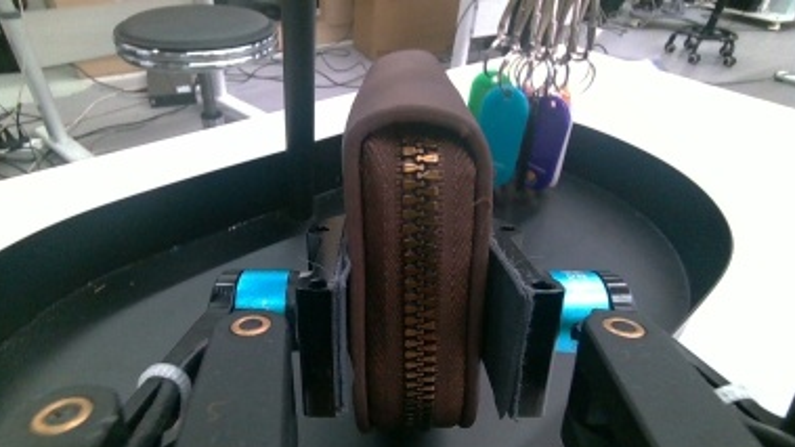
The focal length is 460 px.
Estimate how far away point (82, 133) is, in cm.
161.0
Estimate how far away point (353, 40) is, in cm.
254.1
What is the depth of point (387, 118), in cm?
7.5
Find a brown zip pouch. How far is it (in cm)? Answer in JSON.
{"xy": [420, 210], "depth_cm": 7.8}
